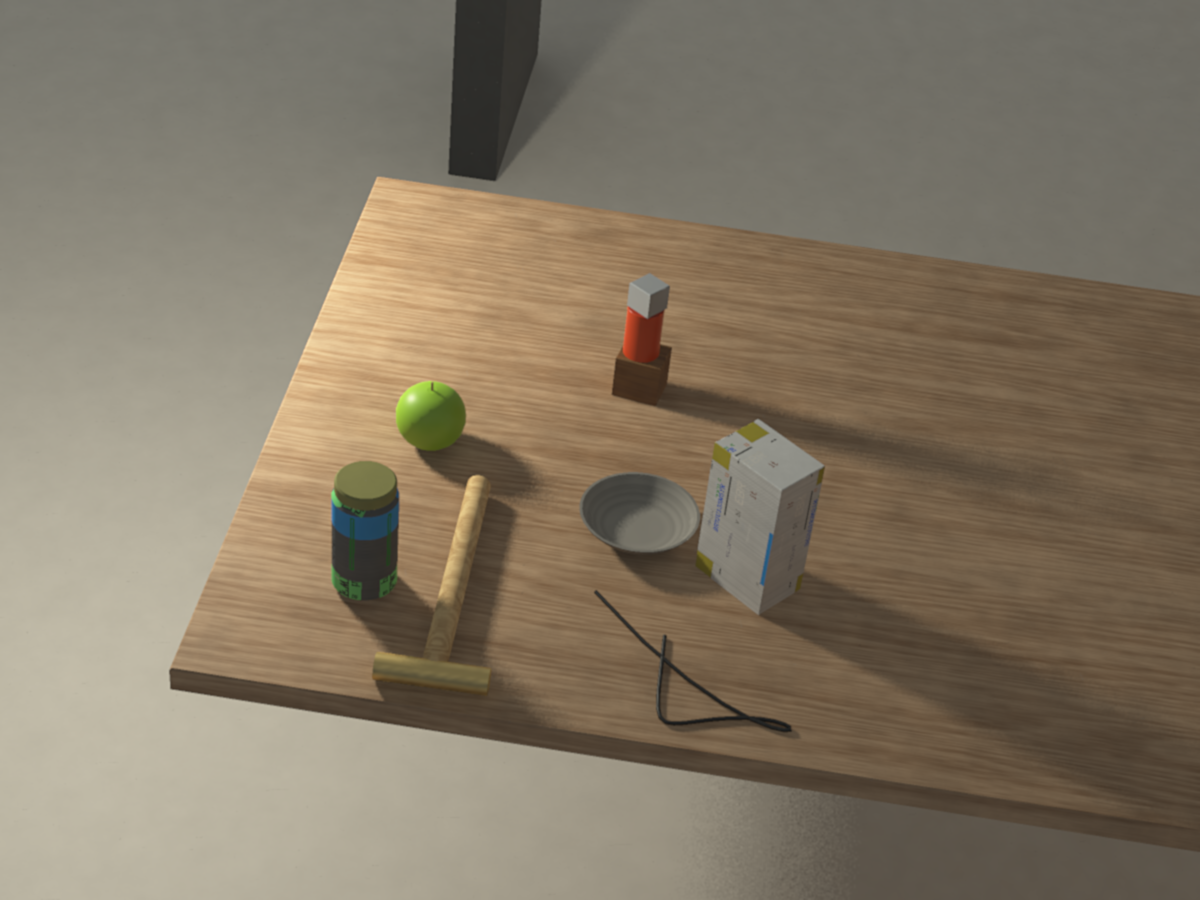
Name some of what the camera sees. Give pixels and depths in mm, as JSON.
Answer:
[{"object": "block", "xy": [641, 377], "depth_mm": 2263}]

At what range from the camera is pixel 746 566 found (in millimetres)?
2014

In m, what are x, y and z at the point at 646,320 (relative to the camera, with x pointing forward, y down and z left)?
(2.217, -0.143, -0.051)

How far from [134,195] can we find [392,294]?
167.5 centimetres

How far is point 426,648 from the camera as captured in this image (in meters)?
1.926

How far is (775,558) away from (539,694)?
27.4 centimetres

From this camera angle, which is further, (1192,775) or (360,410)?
(360,410)

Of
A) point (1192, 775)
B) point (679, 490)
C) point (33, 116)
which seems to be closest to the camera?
point (1192, 775)

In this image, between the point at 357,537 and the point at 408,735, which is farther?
the point at 408,735

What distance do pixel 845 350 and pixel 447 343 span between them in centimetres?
47.5

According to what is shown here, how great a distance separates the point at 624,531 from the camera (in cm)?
210.7

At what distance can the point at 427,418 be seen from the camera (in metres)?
2.141

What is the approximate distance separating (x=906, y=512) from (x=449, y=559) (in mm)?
509

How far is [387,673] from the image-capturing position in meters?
1.899

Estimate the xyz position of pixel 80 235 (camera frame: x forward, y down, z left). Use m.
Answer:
(3.795, -0.405, 0.982)

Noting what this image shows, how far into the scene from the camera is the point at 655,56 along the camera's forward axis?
4539mm

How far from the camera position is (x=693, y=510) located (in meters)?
2.115

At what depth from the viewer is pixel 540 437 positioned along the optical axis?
2222 millimetres
